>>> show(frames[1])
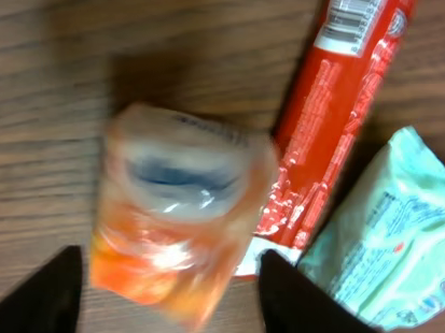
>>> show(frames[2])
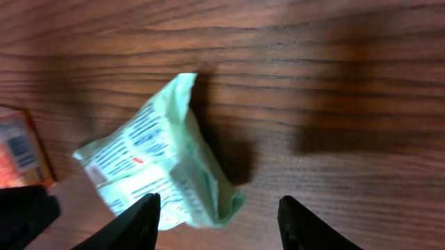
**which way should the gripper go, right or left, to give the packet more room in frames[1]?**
Left

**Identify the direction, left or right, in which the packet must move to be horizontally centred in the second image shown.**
Right

